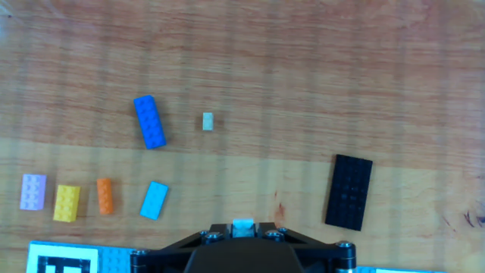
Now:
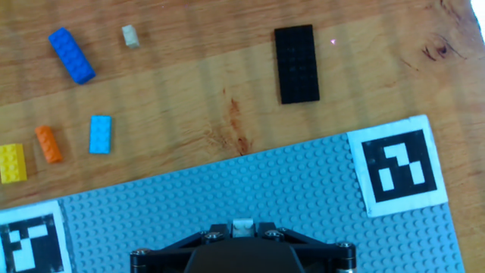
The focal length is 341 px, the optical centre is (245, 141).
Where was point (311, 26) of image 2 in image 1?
[371, 161]
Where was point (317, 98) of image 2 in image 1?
[358, 229]
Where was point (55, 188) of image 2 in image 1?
[98, 236]
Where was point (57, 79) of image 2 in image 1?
[130, 137]
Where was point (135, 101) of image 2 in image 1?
[194, 178]
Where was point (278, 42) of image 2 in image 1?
[337, 167]
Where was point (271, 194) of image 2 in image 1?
out of view
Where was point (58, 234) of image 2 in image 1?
out of view
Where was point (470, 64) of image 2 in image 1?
out of view
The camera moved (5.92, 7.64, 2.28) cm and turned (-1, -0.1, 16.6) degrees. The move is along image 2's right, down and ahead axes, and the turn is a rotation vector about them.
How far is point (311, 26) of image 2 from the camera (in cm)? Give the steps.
Same point in image 1: (371, 161)
Lens distortion: small
Without the rotation = (371, 161) rotated by (1, 0.1, -16.6) degrees = (371, 118)
Parallax in y = 118 − 26 = 92 px
Pixels from centre = 118 − 141 = -23 px
Depth = (focal length × move down − pixels from centre × move ahead) / parallax = (341 × 7.64 − (-23) × 2.28) / 92 = (2605.24 − (-52.44)) / 92 = 2657.68 / 92 = 28.9 cm
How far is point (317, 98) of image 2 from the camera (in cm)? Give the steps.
Same point in image 1: (358, 229)
Lens distortion: small
Without the rotation = (358, 229) rotated by (1, 0.1, -16.6) degrees = (378, 187)
Parallax in y = 187 − 98 = 89 px
Pixels from centre = 187 − 141 = 46 px
Depth = (focal length × move down − pixels from centre × move ahead) / parallax = (341 × 7.64 − 46 × 2.28) / 89 = (2605.24 − 104.88) / 89 = 2500.36 / 89 = 28.1 cm
